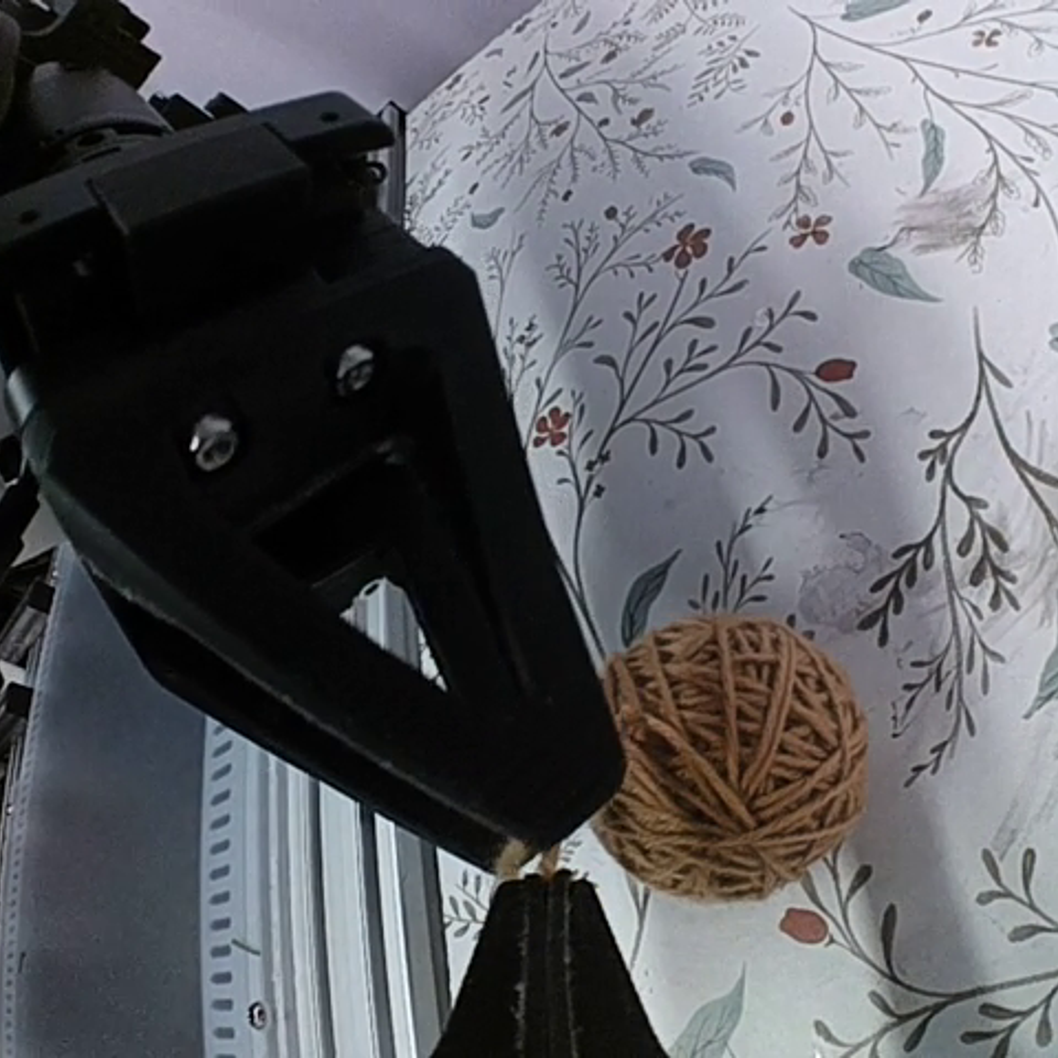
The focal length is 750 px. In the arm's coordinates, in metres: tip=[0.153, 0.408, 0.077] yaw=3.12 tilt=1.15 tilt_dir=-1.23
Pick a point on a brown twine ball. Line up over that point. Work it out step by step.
Brown twine ball: at (737, 757)
Spot straight below the gripper: (754, 913)
Gap right in the image ~ 0.021 m, after correcting for the viewing angle (in raw pixels, the point is left of the landing spot)
Gap up in the image ~ 0.022 m
Image right, in the arm's axes = (cos(yaw), sin(yaw)) = (cos(3.12), sin(3.12)) = (-1.000, 0.022)
Image up, in the arm's axes = (-sin(yaw), cos(yaw)) = (-0.022, -1.000)
Move = gap right * image right + gap up * image up = 0.021 * (-1.000, 0.022) + 0.022 * (-0.022, -1.000) = (-0.021, -0.022) m
Target = tip + move = (0.153, 0.408) + (-0.021, -0.022) = (0.132, 0.386) m
Distance to move = sqrt((-0.021)**2 + (-0.022)**2) = 0.030 m
Lined up before moving (within 0.02 m)? 0.030 >= 0.02, so no
